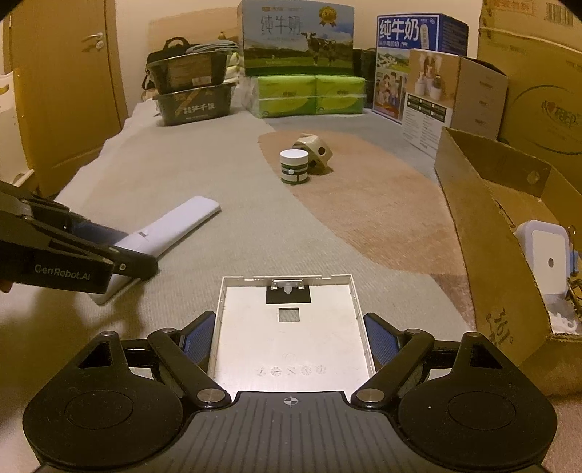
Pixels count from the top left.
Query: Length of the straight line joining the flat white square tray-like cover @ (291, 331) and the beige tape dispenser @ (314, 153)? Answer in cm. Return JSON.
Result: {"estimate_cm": 22.4}
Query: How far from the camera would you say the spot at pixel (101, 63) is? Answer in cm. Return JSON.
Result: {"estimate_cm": 105.6}
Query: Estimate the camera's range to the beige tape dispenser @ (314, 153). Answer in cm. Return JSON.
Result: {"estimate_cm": 29.8}
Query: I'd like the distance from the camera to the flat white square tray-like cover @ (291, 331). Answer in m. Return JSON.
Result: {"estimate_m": 0.139}
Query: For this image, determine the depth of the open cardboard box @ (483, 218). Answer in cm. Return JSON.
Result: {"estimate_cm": 16.6}
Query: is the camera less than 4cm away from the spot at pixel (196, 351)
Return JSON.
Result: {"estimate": false}
